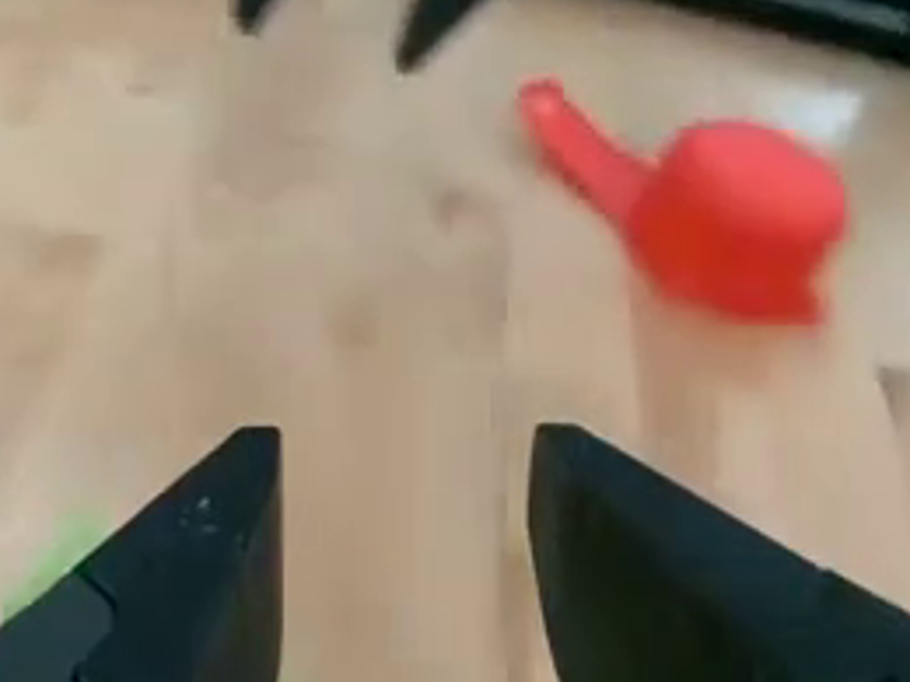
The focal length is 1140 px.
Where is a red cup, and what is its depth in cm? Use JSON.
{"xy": [729, 215], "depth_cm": 40.0}
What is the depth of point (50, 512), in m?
0.300
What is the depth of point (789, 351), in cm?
40.6
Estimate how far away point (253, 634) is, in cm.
9.2
